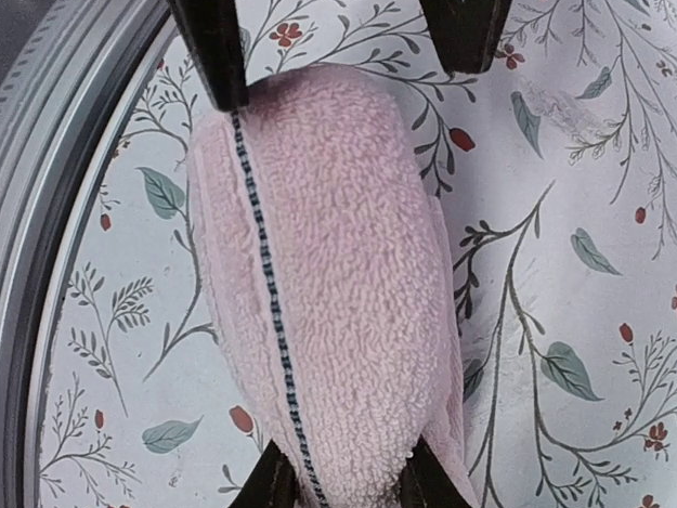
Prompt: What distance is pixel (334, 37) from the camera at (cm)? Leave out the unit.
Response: 14.9

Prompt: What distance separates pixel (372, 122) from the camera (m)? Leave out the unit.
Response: 0.072

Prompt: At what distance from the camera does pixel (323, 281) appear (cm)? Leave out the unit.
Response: 6.9

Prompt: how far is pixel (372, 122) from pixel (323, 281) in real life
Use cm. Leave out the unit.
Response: 3.3

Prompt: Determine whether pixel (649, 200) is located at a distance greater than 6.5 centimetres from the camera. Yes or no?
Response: Yes.

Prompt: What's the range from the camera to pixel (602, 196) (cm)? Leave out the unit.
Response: 12.1

